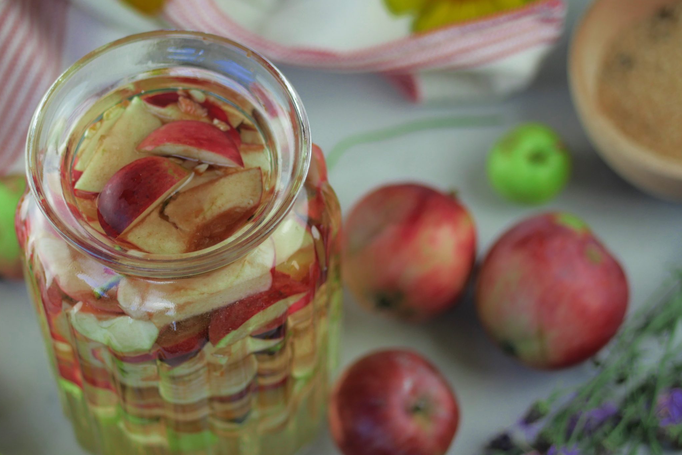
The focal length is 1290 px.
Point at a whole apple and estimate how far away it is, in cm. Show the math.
Position in the image: (551, 291)
Edge pixels: (530, 218), (573, 364)
Span in the image = √((573 − 530)² + (364 − 218)²) = 152 px
Physical span ≈ 6.9 cm
Distance = focal length × physical span / span in the image = 1290 × 6.9 / 152 = 58.6 cm
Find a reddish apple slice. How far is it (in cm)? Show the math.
Position in the image: (194, 143)
Edge pixels: (147, 136), (240, 152)
Span in the image = √((240 − 147)² + (152 − 136)²) = 94 px
Physical span ≈ 3.5 cm
Distance = focal length × physical span / span in the image = 1290 × 3.5 / 94 = 48.0 cm
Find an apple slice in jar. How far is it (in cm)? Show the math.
Position in the image: (197, 288)
Edge pixels: (124, 309), (272, 268)
Span in the image = √((272 − 124)² + (309 − 268)²) = 154 px
Physical span ≈ 5.7 cm
Distance = focal length × physical span / span in the image = 1290 × 5.7 / 154 = 47.7 cm
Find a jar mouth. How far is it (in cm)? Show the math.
Position in the image: (140, 68)
Edge pixels: (25, 152), (306, 124)
Span in the image = √((306 − 25)² + (152 − 124)²) = 282 px
Physical span ≈ 10.8 cm
Distance = focal length × physical span / span in the image = 1290 × 10.8 / 282 = 49.4 cm
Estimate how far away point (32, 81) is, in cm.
67.9
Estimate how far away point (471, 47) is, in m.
0.67
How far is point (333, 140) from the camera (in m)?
0.69
